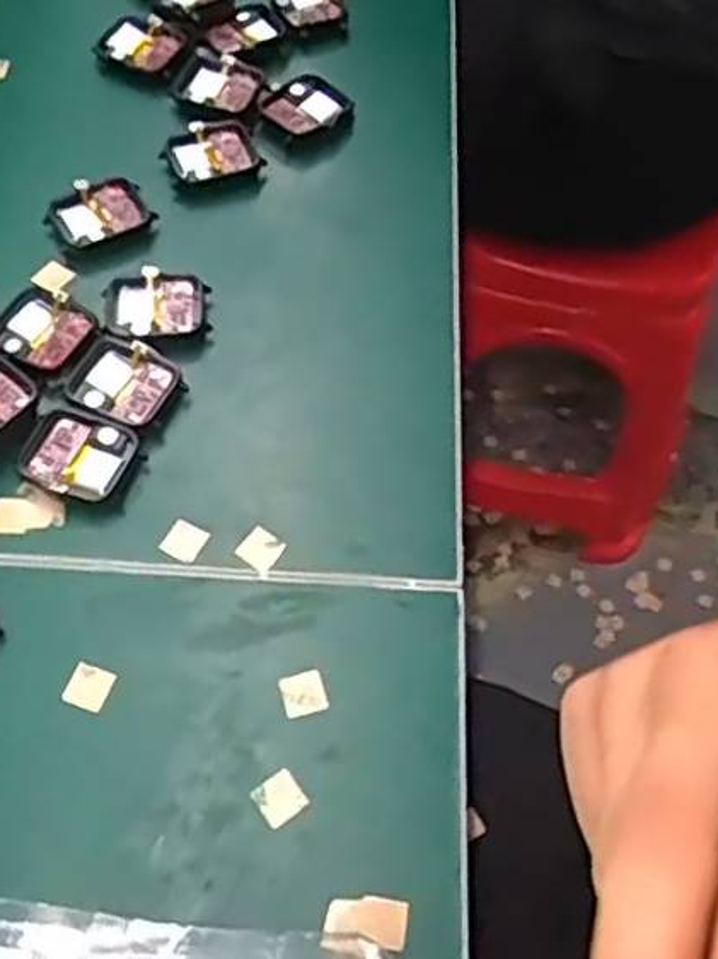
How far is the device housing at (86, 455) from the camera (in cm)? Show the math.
Opposite edges: (30, 436), (128, 476)
True size ≈ 4.4 cm
Size in the image = √((128 - 30)² + (476 - 436)²) = 106 px
Focal length ≈ 1000 px
Distance from the camera = focal length · true size / size in the image = 1000 · 4.4 / 106 = 41.5 cm
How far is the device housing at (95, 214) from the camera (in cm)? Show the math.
Opposite edges: (49, 226), (141, 195)
True size ≈ 4.6 cm
Size in the image = √((141 - 49)² + (226 - 195)²) = 97 px
Distance from the camera = focal length · true size / size in the image = 1000 · 4.6 / 97 = 47.4 cm
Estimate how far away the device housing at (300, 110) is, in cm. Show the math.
Opposite edges: (258, 106), (353, 106)
True size ≈ 4.9 cm
Size in the image = 353 - 258 = 95 px
Distance from the camera = focal length · true size / size in the image = 1000 · 4.9 / 95 = 51.6 cm
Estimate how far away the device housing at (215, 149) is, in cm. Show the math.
Opposite edges: (165, 160), (252, 143)
True size ≈ 4.5 cm
Size in the image = √((252 - 165)² + (160 - 143)²) = 89 px
Distance from the camera = focal length · true size / size in the image = 1000 · 4.5 / 89 = 50.6 cm
